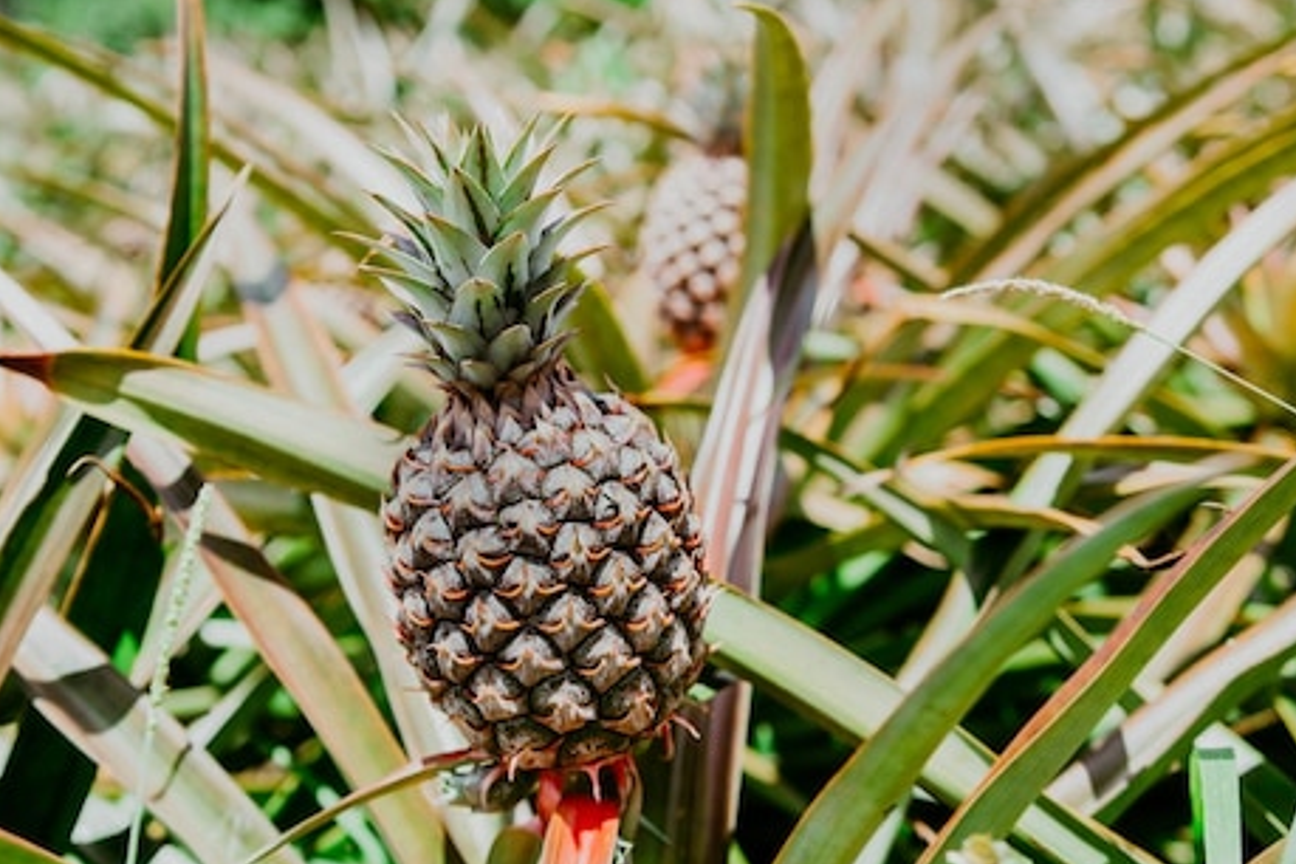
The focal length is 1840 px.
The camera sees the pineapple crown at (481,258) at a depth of 70.0 cm.
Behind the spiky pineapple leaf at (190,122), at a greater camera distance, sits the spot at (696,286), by 22.9 cm.
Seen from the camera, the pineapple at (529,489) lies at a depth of 68.5 cm.
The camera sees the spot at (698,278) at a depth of 112.6 cm.
